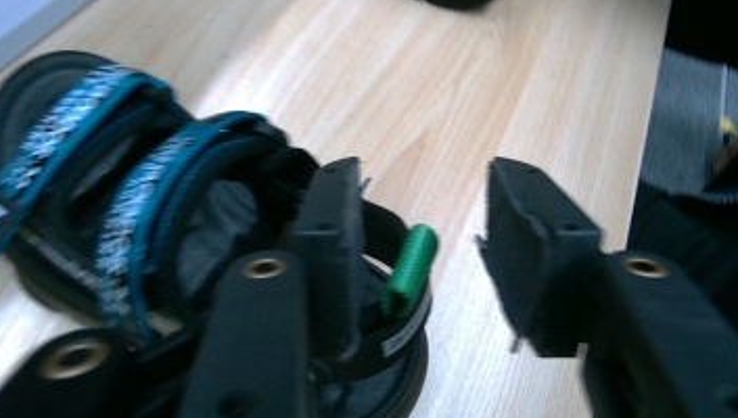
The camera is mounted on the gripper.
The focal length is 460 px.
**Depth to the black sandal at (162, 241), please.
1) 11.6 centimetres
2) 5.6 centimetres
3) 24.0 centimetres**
1) 11.6 centimetres

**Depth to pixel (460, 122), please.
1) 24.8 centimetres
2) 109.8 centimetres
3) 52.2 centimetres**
1) 24.8 centimetres

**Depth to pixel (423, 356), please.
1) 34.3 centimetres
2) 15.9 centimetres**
2) 15.9 centimetres

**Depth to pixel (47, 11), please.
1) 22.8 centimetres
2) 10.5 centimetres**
1) 22.8 centimetres

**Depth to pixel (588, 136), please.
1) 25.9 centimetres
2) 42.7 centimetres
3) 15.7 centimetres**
1) 25.9 centimetres

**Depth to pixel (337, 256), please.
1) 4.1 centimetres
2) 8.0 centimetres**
2) 8.0 centimetres

